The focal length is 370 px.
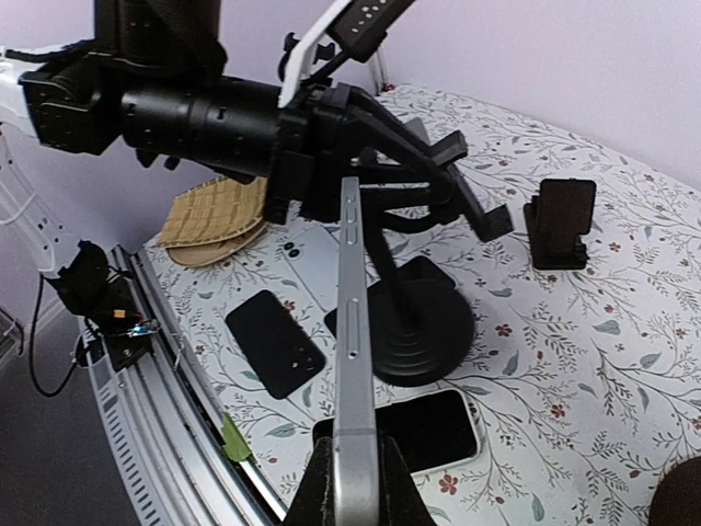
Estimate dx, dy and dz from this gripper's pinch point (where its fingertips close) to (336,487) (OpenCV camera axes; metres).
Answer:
(-0.004, -0.009, -0.031)

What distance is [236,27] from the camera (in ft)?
1.994

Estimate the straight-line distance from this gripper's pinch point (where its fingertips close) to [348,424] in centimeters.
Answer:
3.4

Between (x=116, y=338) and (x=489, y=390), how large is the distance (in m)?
0.497

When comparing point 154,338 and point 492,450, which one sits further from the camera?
point 154,338

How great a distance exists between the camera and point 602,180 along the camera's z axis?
481 mm

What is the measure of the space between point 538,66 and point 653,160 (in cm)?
26.4

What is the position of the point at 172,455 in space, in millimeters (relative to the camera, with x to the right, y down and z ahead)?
(-200, 216, 344)

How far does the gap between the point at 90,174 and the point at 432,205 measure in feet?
2.116

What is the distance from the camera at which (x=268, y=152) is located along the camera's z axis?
0.193 m

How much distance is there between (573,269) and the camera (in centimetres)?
39.2

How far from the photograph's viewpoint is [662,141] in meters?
0.444

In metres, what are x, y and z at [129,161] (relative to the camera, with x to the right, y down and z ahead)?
(-0.423, -0.189, 0.609)

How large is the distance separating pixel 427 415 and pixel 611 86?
1.893 ft

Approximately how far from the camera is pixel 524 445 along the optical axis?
0.932 feet

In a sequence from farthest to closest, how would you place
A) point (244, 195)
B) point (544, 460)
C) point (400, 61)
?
point (400, 61)
point (244, 195)
point (544, 460)

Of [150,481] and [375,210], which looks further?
[150,481]

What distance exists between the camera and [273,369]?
1.292 feet

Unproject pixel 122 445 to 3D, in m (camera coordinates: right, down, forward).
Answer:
(-0.282, 0.227, 0.360)

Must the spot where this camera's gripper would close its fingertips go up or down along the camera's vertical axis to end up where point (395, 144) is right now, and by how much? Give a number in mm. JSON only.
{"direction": "up", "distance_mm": 113}

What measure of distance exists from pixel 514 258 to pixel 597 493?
284 millimetres

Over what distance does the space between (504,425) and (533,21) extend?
2.039 feet

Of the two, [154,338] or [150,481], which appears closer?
[150,481]

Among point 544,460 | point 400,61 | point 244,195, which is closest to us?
point 544,460

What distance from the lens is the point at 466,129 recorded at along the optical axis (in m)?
0.643

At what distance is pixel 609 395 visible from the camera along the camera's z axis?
0.288 m

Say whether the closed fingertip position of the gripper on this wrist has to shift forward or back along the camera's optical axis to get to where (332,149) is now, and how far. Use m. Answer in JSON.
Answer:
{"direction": "forward", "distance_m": 0.092}
